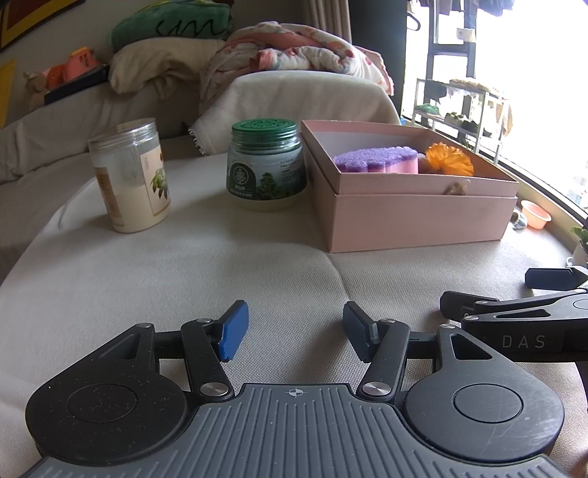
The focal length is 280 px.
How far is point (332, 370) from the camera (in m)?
0.136
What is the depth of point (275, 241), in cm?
23.1
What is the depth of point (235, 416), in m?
0.050
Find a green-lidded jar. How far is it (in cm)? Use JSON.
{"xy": [266, 175], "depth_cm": 24.7}
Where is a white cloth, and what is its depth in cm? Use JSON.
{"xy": [293, 95], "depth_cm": 37.7}
